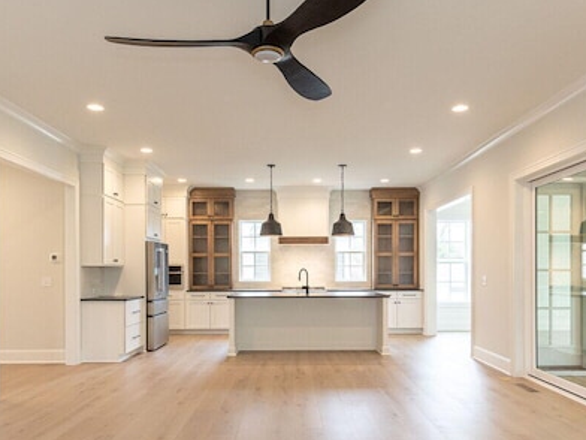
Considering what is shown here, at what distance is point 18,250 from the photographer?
604cm

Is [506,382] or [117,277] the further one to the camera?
[117,277]

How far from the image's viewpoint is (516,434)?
3.25 metres

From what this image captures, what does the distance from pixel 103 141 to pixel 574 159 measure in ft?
16.8

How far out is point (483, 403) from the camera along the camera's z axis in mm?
4051

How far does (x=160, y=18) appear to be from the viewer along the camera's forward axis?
9.72 ft

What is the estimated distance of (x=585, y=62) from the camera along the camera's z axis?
3579mm

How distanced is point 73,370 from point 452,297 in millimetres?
7180

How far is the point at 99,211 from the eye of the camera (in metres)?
6.05

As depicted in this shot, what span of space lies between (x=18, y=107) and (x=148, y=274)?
2982 millimetres

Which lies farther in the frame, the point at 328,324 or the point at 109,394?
the point at 328,324

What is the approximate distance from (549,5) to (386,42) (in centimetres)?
98

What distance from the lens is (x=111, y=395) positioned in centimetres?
438

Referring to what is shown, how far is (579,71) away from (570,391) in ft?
9.37

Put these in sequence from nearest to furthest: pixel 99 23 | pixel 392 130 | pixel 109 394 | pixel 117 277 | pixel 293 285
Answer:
pixel 99 23 → pixel 109 394 → pixel 392 130 → pixel 117 277 → pixel 293 285

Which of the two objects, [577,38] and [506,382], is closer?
[577,38]

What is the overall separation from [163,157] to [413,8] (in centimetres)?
458

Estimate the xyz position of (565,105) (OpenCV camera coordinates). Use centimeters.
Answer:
(247, -102, 425)

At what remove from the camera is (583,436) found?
3.20 meters

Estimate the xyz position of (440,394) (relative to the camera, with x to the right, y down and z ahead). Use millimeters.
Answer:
(1448, 1716, 4402)

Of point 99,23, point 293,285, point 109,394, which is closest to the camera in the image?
point 99,23

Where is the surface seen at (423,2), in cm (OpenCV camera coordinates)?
(76, -125, 279)

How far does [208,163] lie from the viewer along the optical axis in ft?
22.9
